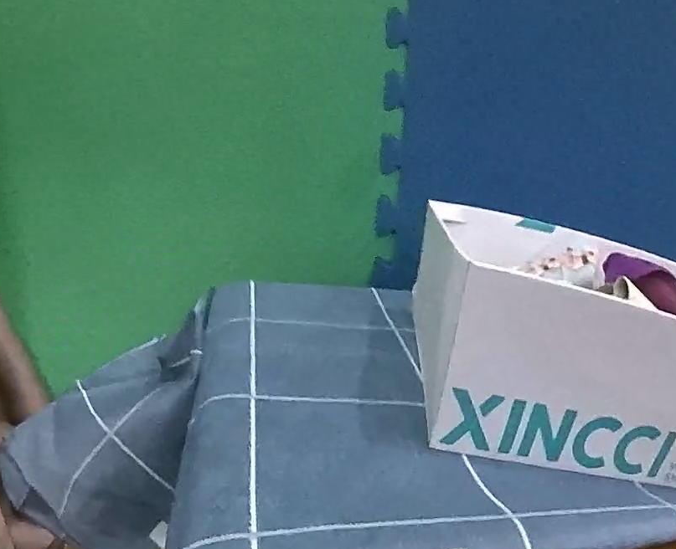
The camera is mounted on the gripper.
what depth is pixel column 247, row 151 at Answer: Approximately 58.2 cm.
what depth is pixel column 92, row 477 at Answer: Approximately 44.3 cm.
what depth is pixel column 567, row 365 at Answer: Approximately 27.3 cm.
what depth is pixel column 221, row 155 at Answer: Approximately 58.1 cm.
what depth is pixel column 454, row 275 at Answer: Approximately 29.4 cm.
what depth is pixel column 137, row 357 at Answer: Approximately 55.8 cm.
